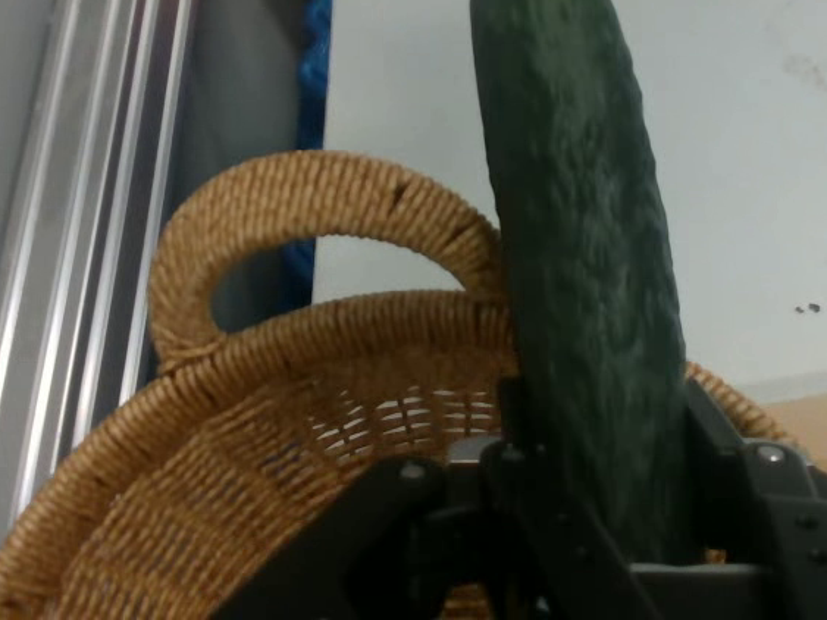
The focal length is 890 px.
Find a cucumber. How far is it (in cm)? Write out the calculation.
Location: (569, 156)
Edge pixels: (504, 252), (665, 227)
Span in pixels = sqrt((665 - 504)^2 + (252 - 227)^2) = 163 px
True span ≈ 2.8 cm
Depth = focal length * true span / span in pixels = 890 * 2.8 / 163 = 15.3 cm
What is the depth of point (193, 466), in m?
0.246
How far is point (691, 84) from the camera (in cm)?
34.4
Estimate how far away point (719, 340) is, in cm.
30.2
